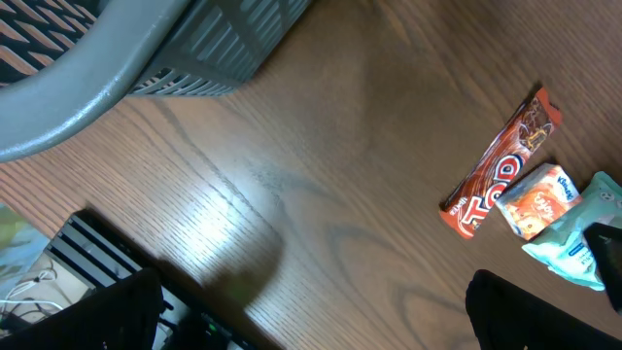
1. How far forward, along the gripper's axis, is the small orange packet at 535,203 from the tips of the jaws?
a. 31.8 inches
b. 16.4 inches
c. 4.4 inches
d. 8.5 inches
d
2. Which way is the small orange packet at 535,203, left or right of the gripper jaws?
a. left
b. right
b
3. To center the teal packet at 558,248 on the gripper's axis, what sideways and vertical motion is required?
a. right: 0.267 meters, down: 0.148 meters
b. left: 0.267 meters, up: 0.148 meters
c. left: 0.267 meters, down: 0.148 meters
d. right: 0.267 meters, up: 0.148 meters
a
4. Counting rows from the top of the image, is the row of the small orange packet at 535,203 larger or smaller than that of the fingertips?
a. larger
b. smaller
b
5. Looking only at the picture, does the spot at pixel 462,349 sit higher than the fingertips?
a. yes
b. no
b
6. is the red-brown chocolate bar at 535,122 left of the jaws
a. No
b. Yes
a
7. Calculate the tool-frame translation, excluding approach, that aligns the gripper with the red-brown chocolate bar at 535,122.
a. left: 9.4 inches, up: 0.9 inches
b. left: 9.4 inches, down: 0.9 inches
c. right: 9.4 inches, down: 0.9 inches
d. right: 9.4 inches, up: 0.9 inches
c
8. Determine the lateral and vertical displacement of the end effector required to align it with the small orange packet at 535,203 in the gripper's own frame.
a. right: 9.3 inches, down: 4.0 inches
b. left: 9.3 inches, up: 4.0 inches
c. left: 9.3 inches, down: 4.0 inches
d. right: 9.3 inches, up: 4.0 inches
a
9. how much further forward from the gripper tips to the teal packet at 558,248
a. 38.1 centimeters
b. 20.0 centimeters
b
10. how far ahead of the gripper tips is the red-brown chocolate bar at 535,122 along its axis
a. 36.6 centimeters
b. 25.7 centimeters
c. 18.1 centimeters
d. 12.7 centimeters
b
